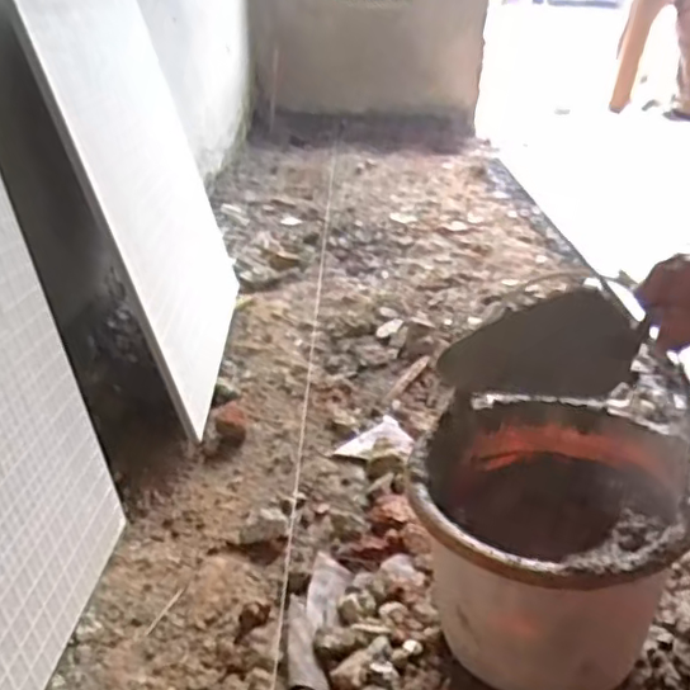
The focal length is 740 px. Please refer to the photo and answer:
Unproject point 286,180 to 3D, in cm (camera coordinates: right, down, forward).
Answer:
(-19.2, -53.6, 239.3)

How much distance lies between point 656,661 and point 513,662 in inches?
6.81

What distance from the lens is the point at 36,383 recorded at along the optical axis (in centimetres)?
72.8

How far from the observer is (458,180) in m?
2.489

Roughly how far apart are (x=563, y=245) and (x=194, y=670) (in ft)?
4.703

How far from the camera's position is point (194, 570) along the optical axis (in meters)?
0.817

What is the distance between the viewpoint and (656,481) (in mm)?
740

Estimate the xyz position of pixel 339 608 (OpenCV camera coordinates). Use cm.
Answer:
(-0.6, 26.9, 75.8)

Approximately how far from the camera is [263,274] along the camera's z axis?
5.397 feet

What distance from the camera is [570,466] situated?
0.777 meters

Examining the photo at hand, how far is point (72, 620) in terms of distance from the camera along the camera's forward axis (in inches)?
28.30

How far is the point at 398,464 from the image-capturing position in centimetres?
100.4

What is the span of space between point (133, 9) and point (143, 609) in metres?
1.000

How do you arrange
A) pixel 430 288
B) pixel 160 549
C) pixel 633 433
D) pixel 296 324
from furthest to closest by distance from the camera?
pixel 430 288 > pixel 296 324 > pixel 160 549 > pixel 633 433

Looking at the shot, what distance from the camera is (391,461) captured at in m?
1.010

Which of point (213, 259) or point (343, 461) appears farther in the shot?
point (213, 259)

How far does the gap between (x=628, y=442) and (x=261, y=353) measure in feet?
2.306

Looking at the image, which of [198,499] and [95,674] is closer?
[95,674]

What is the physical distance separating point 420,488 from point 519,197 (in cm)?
176.2

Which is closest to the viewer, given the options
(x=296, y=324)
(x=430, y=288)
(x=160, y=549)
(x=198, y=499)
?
(x=160, y=549)

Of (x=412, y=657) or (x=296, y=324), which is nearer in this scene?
(x=412, y=657)

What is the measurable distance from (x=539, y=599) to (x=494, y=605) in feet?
0.134

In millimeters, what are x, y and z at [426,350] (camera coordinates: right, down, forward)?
(147, 10, 1324)
